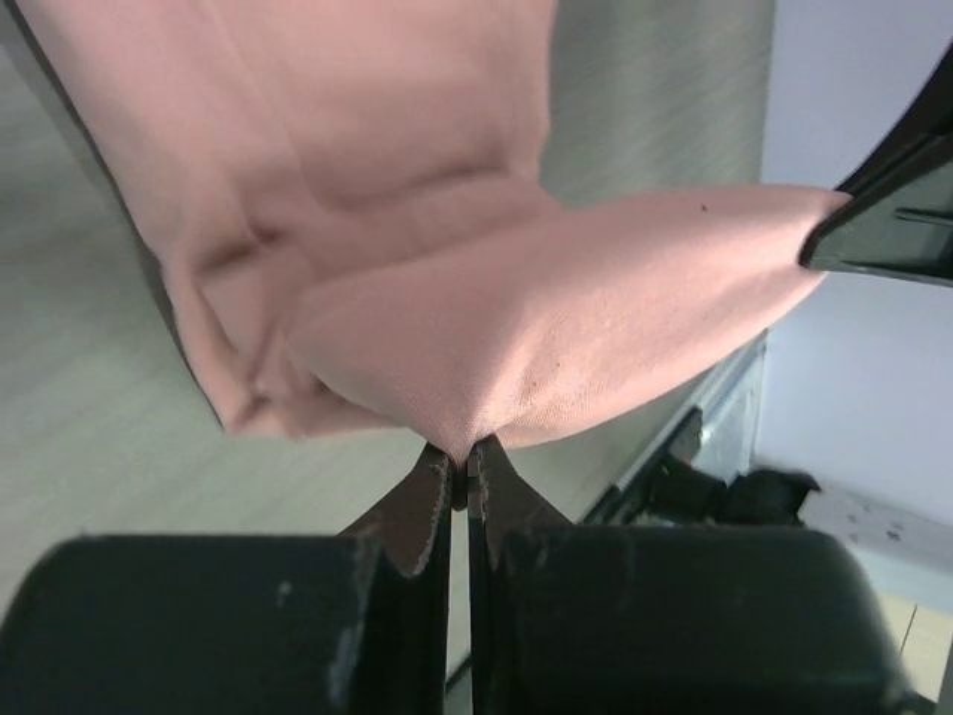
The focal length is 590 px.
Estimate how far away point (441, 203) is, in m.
0.266
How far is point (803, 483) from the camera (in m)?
0.519
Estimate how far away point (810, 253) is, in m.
0.215
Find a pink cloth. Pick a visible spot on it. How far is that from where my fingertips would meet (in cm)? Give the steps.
Where the fingertips would meet: at (464, 432), depth ≈ 14.9 cm
Pink cloth: at (322, 163), depth ≈ 23.6 cm
Forward = object depth - fingertip depth = 23.6 - 14.9 = 8.7 cm
Right of the fingertips ≈ -6.0 cm
Down from the fingertips ≈ -9.8 cm
Distance = √(forward² + right² + down²) = √(8.7² + (-6.0)² + (-9.8)²) = 14.4 cm
